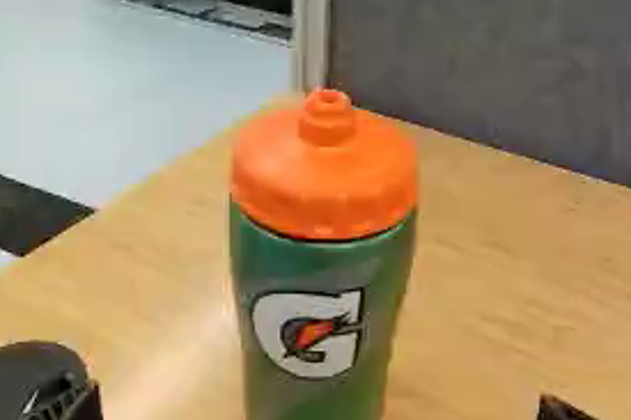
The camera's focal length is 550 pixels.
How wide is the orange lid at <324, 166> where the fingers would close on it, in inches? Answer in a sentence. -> That'd be about 2.5 inches.
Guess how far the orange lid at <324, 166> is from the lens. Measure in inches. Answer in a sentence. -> Its depth is about 7.1 inches.
